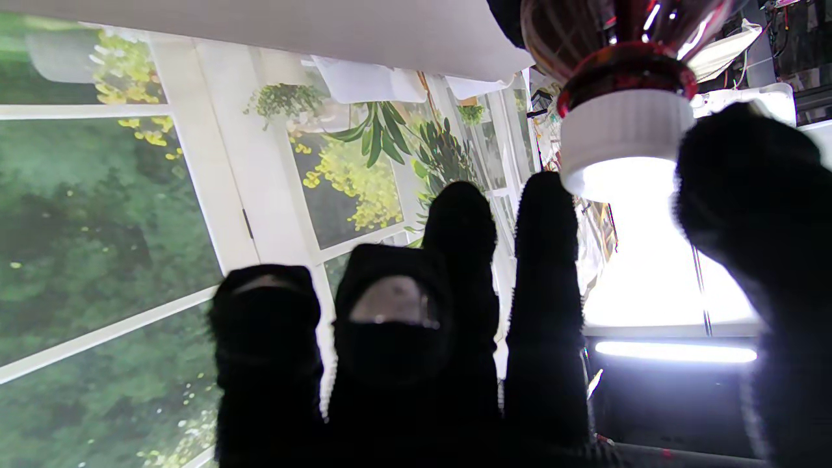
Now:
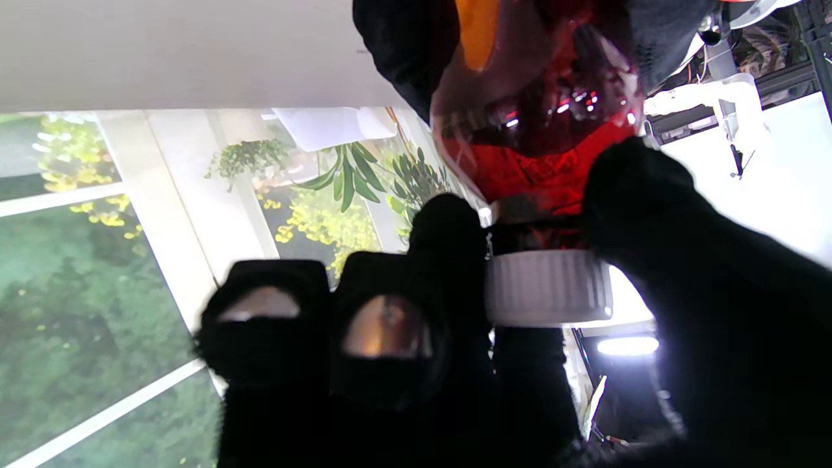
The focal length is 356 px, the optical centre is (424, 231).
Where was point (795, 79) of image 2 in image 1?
[830, 99]
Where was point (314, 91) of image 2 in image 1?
[354, 43]
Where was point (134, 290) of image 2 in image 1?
[170, 208]
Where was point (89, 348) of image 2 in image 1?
[125, 256]
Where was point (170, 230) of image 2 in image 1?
[207, 158]
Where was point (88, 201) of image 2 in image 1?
[135, 117]
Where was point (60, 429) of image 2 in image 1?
[95, 326]
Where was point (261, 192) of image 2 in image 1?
[294, 135]
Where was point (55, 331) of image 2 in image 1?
[97, 234]
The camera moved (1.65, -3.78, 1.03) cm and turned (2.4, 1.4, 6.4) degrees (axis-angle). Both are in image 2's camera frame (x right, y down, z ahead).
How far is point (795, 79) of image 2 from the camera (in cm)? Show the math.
In image 1: (830, 99)
Lens distortion: too large to triangulate
Depth: about 261.9 cm
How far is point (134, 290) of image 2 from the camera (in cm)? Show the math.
In image 1: (170, 208)
Lens distortion: small
Without the rotation = (170, 208) rotated by (-2.4, -1.4, -6.4) degrees = (157, 252)
Disparity in y = 252 - 290 = -38 px
Pixels from centre = 252 - 231 = 21 px
Depth = (focal length * move down - pixels from centre * move ahead) / disparity = (356 * (-3.78) - 21 * 1.03) / (-38) = (-1345.68 - 21.63) / (-38) = -1367.31 / (-38) = 36.0 cm
